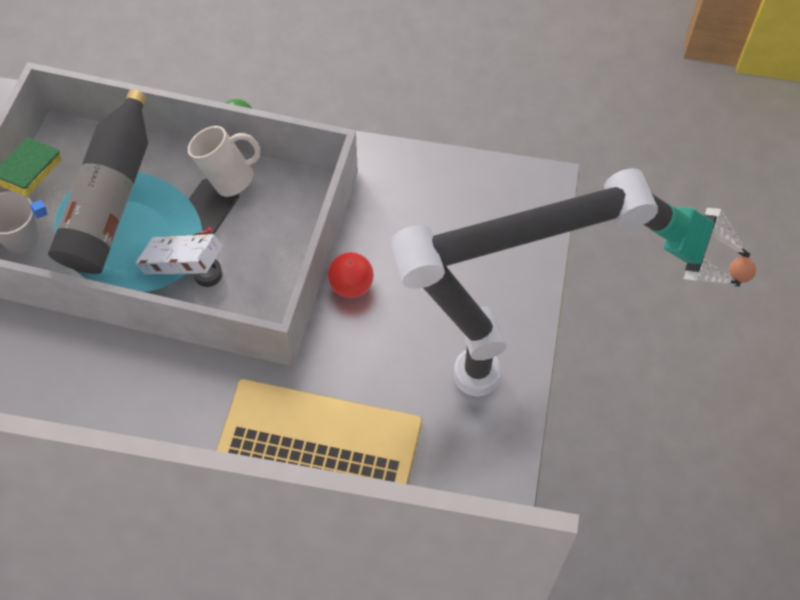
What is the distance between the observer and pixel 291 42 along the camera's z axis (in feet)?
10.730

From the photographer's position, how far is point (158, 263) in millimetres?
1858

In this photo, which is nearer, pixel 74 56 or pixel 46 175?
pixel 46 175

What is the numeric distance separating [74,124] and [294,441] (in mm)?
760

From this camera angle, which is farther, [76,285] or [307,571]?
[76,285]

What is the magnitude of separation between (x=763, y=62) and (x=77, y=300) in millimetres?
2125

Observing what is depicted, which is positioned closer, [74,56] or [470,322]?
[470,322]

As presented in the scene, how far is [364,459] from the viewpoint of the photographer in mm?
1766

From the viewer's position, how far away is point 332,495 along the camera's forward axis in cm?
119.9

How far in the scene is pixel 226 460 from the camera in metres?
1.199

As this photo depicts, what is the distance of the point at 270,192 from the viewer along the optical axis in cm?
201.9

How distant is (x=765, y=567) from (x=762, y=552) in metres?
0.034

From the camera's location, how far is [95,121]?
6.871 feet

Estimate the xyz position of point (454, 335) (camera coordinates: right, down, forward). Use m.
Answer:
(0.090, 0.059, 1.886)

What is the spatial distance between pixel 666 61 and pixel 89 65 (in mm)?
1635

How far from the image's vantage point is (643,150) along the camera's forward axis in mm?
3090

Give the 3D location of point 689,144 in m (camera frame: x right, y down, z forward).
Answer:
(0.787, -0.422, 3.100)

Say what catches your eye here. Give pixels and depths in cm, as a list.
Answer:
- bottle (102, 189): 181.0 cm
- ball (742, 269): 173.7 cm
